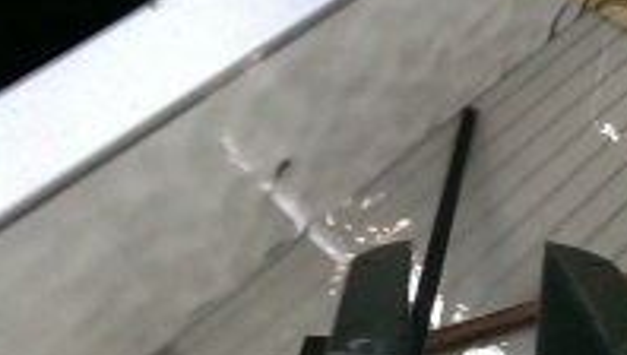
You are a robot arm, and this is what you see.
Checking the black chopstick @ column 448, row 201 against the surface at column 286, row 36, the farther from the camera turns out to be the black chopstick @ column 448, row 201.
From the look of it, the surface at column 39, row 26 is thirty-seven centimetres from the camera.
From the viewpoint of this photo, the surface at column 273, row 103 is nineteen centimetres away.
Measured from the camera, the surface at column 501, row 280 is twenty-one centimetres away.
The segment joining the black chopstick @ column 448, row 201 and the surface at column 489, row 125 has a length of four centimetres.
The distance of the surface at column 273, row 103 from the surface at column 39, row 26 is about twenty-two centimetres.
From the lens, the surface at column 378, row 77 is about twenty-one centimetres away.
The surface at column 381, row 223 appears at a camera distance of twenty-three centimetres.
